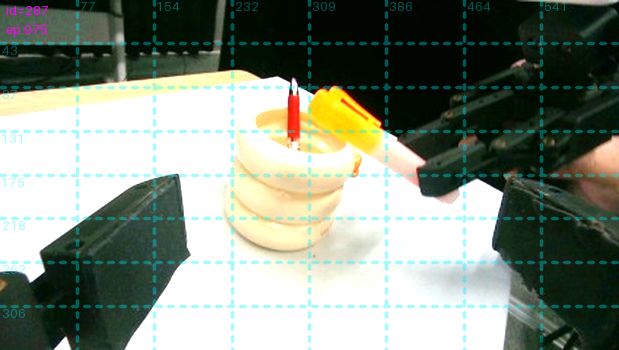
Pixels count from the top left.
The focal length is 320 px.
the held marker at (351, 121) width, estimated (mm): 19
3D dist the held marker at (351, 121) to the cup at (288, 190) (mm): 94
